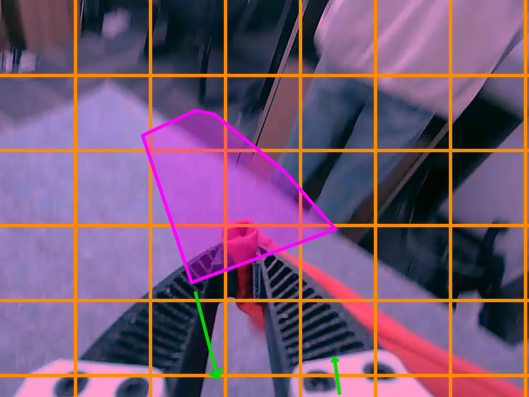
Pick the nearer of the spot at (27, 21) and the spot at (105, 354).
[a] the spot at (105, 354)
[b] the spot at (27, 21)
a
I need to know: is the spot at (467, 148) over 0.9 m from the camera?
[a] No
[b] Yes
b
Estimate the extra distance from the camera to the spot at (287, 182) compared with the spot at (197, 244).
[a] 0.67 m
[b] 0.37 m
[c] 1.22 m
a
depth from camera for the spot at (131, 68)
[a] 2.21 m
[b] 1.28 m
a
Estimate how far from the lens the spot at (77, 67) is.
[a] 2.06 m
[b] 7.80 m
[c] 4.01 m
a
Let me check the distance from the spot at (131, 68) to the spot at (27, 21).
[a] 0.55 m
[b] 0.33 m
a
